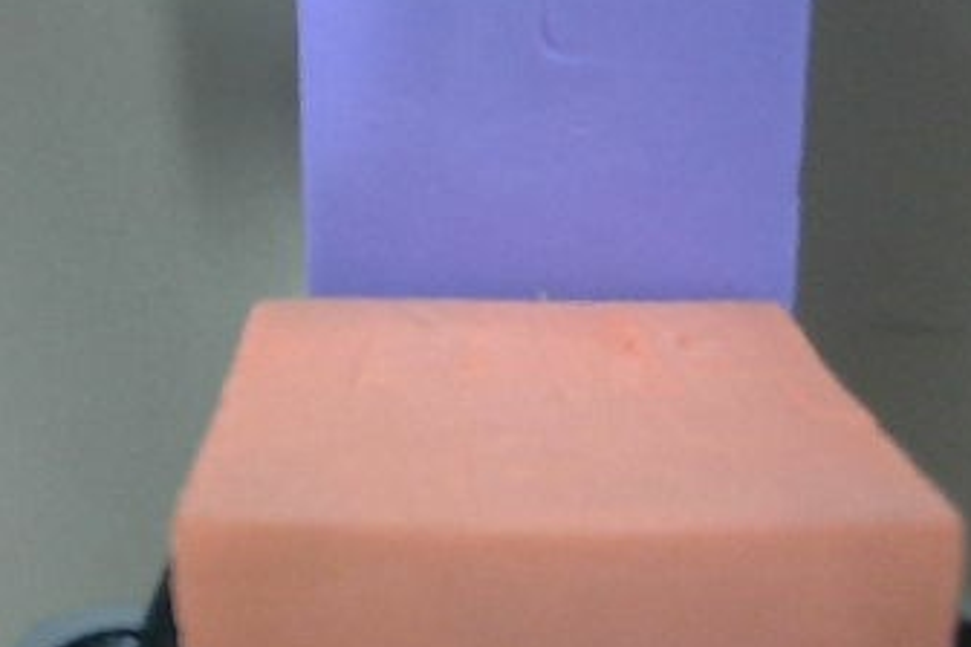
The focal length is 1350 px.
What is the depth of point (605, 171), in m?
0.154
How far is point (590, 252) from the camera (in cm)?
15.8
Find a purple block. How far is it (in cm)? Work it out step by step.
Position in the image: (559, 4)
Edges: (301, 54), (804, 54)
Size in the image = 804 − 301 = 503 px
Actual size ≈ 5.6 cm
Distance = focal length × actual size / size in the image = 1350 × 5.6 / 503 = 15.0 cm
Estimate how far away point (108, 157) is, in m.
0.228
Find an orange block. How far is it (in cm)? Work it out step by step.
Position in the image: (570, 596)
Edges: (174, 593), (957, 593)
Size in the image = 957 − 174 = 783 px
Actual size ≈ 6.2 cm
Distance = focal length × actual size / size in the image = 1350 × 6.2 / 783 = 10.7 cm
